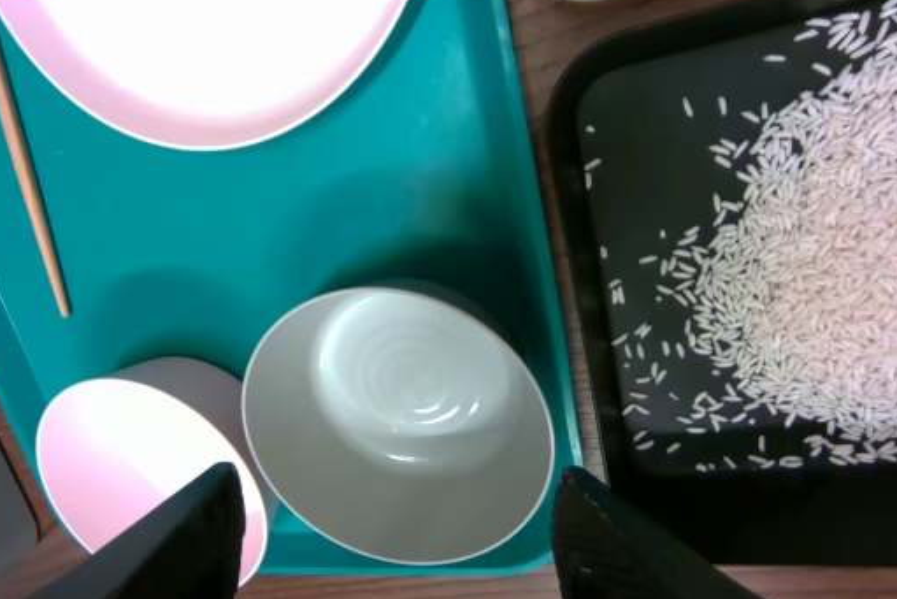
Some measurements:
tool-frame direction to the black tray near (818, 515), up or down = down
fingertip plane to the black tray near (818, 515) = 10 cm
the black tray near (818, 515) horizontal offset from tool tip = 17 cm to the right
